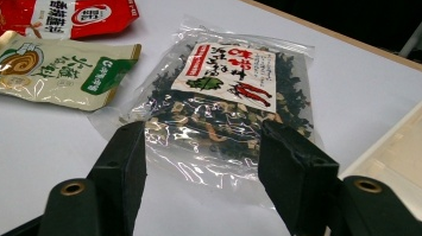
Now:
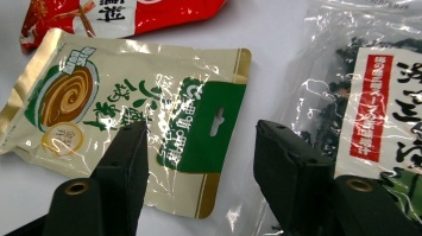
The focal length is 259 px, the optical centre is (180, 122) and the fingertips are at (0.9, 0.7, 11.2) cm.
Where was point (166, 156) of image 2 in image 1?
[87, 88]
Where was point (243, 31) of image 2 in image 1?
[139, 40]
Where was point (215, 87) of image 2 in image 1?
[120, 61]
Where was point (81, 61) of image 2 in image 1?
[31, 47]
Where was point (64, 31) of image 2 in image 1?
[18, 34]
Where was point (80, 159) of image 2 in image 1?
[26, 91]
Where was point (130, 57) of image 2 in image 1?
[66, 47]
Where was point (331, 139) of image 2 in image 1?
[177, 72]
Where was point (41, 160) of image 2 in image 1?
out of view
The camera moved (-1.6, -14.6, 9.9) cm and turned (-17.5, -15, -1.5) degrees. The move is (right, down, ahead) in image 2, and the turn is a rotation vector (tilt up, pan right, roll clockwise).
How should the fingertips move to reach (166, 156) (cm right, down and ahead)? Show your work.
Match in image 1: (87, 88)
Lens distortion: small
With the camera's turn undone = (87, 88) rotated by (17.5, 15, 1.5) degrees = (156, 4)
Shift in y = 4 - 156 = -152 px
Pixels from centre = 4 - 122 = -118 px
Depth = (focal length * move down - pixels from centre * move ahead) / shift = (259 * (-14.6) - (-118) * 9.9) / (-152) = (-3781.4 - (-1168.2)) / (-152) = -2613.2 / (-152) = 17.2 cm
Right of the camera = (x - centre x) * depth / focal length = (166 - 180) * 17.2 / 259 = -0.9 cm
Down from the camera = (y - centre y) * depth / focal length = (156 - 122) * 17.2 / 259 = 2.3 cm
Offset = (right, down, depth) - fingertips = (-0.9, 2.3, 17.2) - (0.9, 0.7, 11.2) = (-1.8, 1.6, 6.0) cm
Is that point where the fingertips would close? no
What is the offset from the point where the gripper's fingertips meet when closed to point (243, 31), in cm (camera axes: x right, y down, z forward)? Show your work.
Match in image 1: (139, 40)
Lens distortion: small
With the camera's turn undone = (139, 40) rotated by (17.5, 15, 1.5) degrees = (210, -60)
Shift in y = -60 - 31 = -91 px
Pixels from centre = -60 - 122 = -182 px
Depth = (focal length * move down - pixels from centre * move ahead) / shift = (259 * (-14.6) - (-182) * 9.9) / (-91) = (-3781.4 - (-1801.8)) / (-91) = -1979.6 / (-91) = 21.8 cm
Right of the camera = (x - centre x) * depth / focal length = (243 - 180) * 21.8 / 259 = 5.3 cm
Down from the camera = (y - centre y) * depth / focal length = (31 - 122) * 21.8 / 259 = -7.7 cm
Offset = (right, down, depth) - fingertips = (5.3, -7.7, 21.8) - (0.9, 0.7, 11.2) = (4.4, -8.4, 10.6) cm
Is that point where the fingertips would close? no
